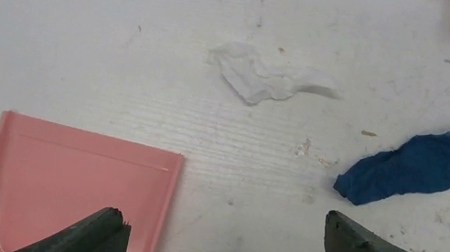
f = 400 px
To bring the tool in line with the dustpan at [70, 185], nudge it left.
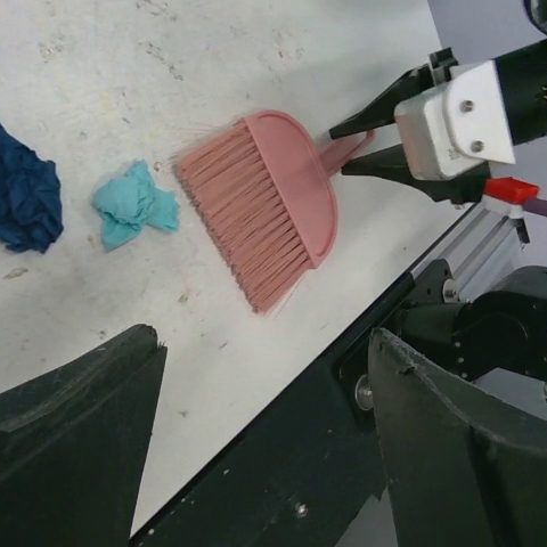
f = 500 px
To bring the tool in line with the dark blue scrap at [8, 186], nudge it left.
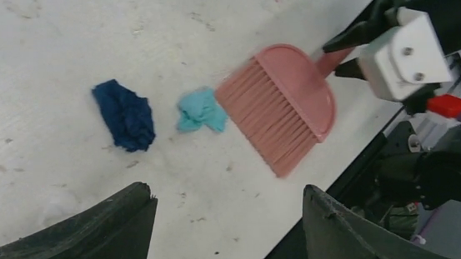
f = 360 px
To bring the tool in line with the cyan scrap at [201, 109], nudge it left.
